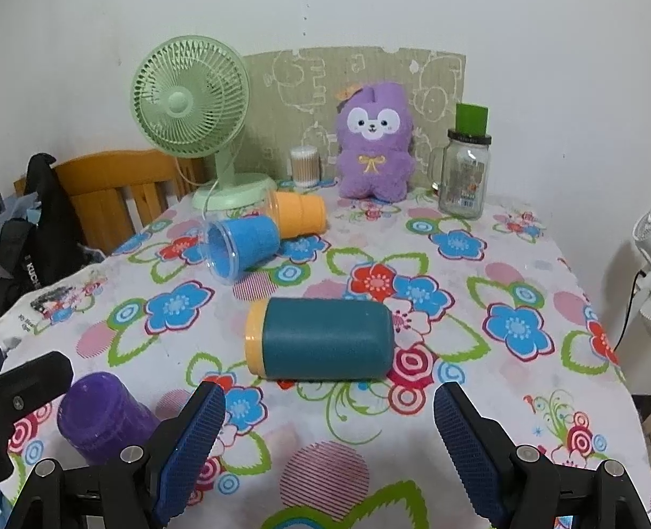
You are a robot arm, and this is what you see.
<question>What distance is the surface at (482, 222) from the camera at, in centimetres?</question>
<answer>49.9 centimetres</answer>
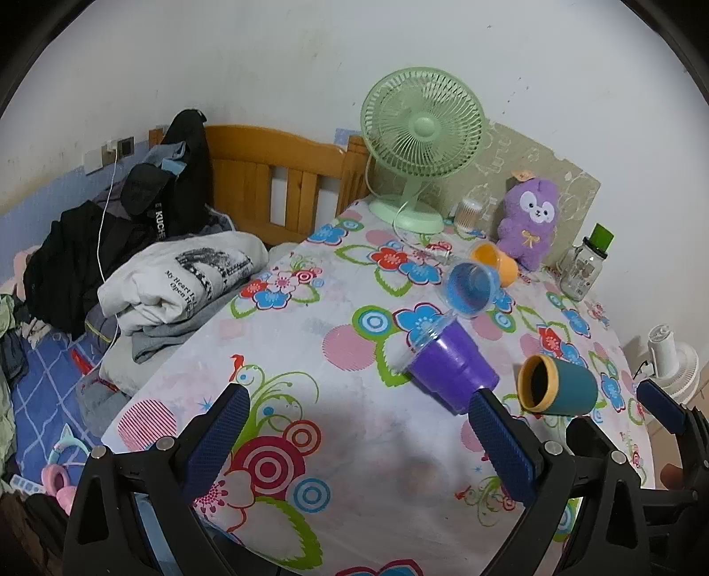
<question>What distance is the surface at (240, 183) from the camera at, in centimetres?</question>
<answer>75.0 centimetres</answer>
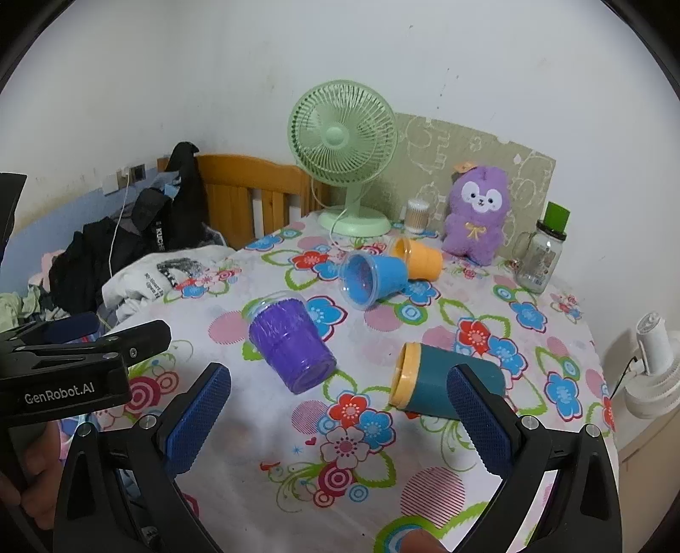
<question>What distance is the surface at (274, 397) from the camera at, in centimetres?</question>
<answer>23.7 centimetres</answer>
